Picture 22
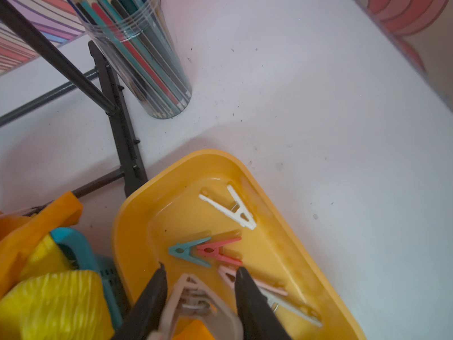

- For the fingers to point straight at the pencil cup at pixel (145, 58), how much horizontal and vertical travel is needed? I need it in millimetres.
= left 63, then up 96
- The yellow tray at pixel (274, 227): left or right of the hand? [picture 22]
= right
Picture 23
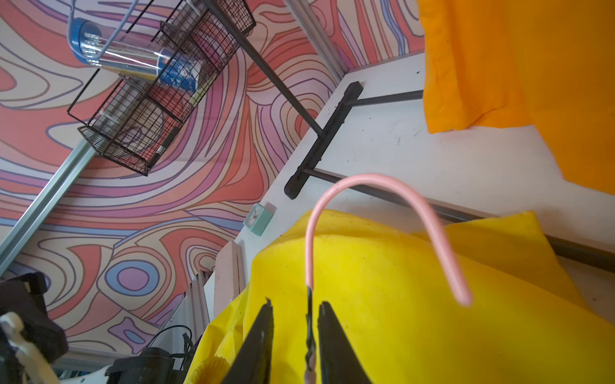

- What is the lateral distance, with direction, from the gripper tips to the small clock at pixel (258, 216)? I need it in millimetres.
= left 97
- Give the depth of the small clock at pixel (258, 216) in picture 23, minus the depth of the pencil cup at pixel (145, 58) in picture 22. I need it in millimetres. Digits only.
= 311
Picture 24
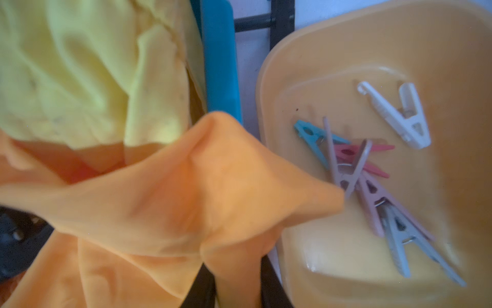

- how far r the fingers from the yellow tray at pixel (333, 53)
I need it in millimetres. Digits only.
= 181
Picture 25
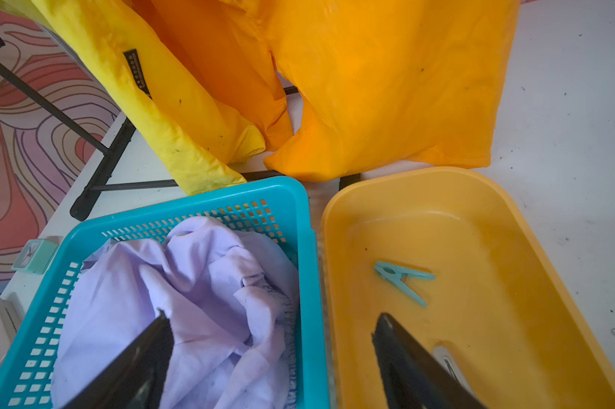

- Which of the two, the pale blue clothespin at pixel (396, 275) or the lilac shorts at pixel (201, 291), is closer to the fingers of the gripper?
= lilac shorts
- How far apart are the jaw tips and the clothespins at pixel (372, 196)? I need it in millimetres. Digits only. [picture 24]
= 148
